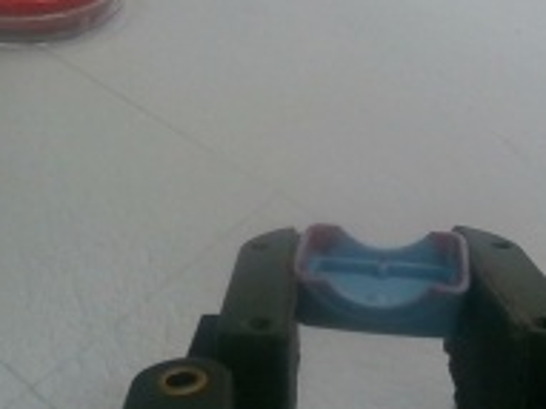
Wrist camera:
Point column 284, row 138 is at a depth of 8.6 in.
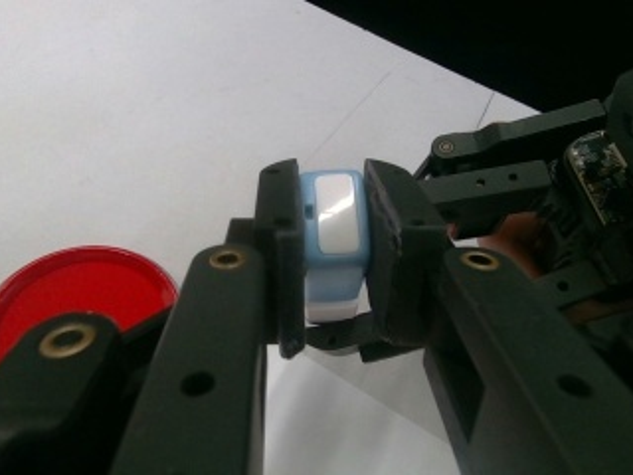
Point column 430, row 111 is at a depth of 14.5 in.
